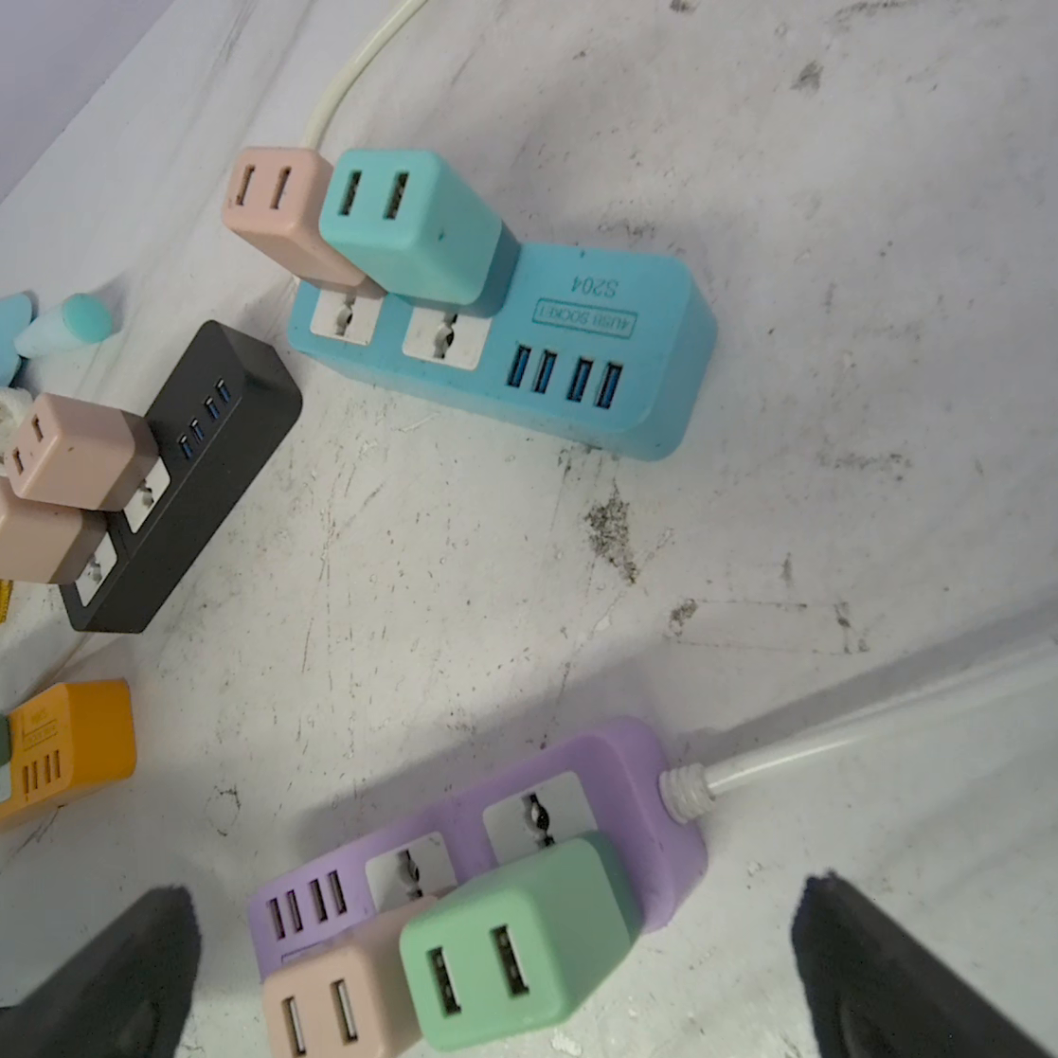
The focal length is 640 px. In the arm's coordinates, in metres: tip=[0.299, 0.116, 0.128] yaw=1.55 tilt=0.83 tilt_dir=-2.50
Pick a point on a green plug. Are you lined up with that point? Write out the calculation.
Green plug: at (522, 941)
Where the gripper would land if it went straight down: (684, 791)
Error right in the picture ~ -0.020 m
Error up in the picture ~ -0.021 m
Picture right, in the arm's axes = (cos(yaw), sin(yaw)) = (cos(1.55), sin(1.55)) = (0.021, 1.000)
Picture up, in the arm's axes = (-sin(yaw), cos(yaw)) = (-1.000, 0.021)
Move = error right * picture right + error up * picture up = -0.020 * (0.021, 1.000) + (-0.021) * (-1.000, 0.021) = (0.021, -0.020) m
New position = tip + move = (0.299, 0.116) + (0.021, -0.020) = (0.320, 0.096) m
Distance to move = sqrt(0.021**2 + (-0.020)**2) = 0.029 m
Lined up (within 0.02 m)? 0.029 >= 0.02, so no
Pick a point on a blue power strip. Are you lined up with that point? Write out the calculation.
Blue power strip: at (585, 361)
Where the gripper would land if it went straight down: (684, 791)
Error right in the picture ~ -0.018 m
Error up in the picture ~ 0.117 m
Picture right, in the arm's axes = (cos(yaw), sin(yaw)) = (cos(1.55), sin(1.55)) = (0.021, 1.000)
Picture up, in the arm's axes = (-sin(yaw), cos(yaw)) = (-1.000, 0.021)
Move = error right * picture right + error up * picture up = -0.018 * (0.021, 1.000) + 0.117 * (-1.000, 0.021) = (-0.117, -0.016) m
New position = tip + move = (0.299, 0.116) + (-0.117, -0.016) = (0.182, 0.100) m
Distance to move = sqrt((-0.117)**2 + (-0.016)**2) = 0.118 m
Lined up (within 0.02 m)? 0.118 >= 0.02, so no
